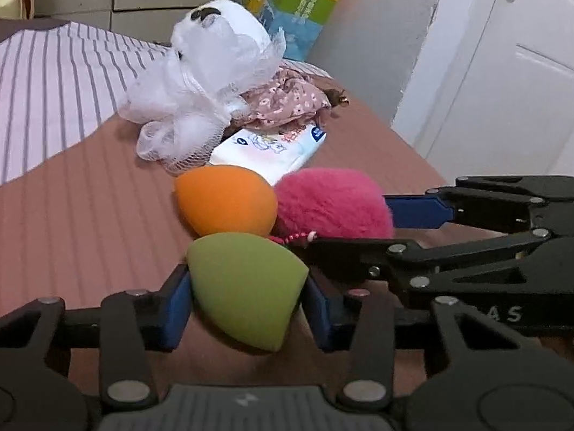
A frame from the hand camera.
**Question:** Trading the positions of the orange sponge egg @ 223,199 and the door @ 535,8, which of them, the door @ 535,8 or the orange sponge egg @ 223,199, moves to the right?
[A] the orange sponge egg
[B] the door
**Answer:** [A] the orange sponge egg

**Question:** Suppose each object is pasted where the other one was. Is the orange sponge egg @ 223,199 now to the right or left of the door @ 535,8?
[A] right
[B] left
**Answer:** [A] right

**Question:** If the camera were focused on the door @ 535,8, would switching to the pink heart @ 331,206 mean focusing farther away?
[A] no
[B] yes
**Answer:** [A] no

